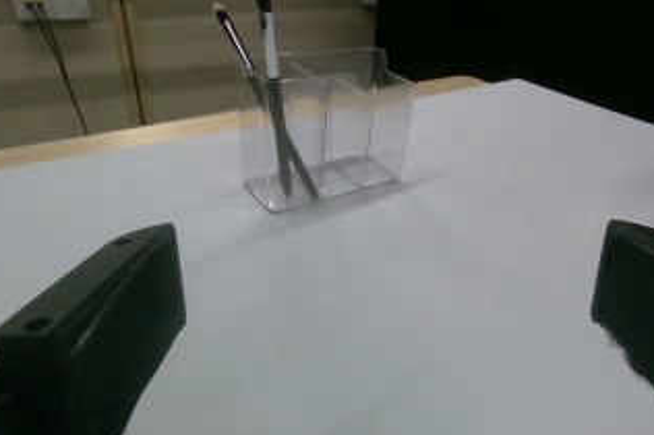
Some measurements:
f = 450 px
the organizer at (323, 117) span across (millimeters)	133
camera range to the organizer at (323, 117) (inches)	12.3
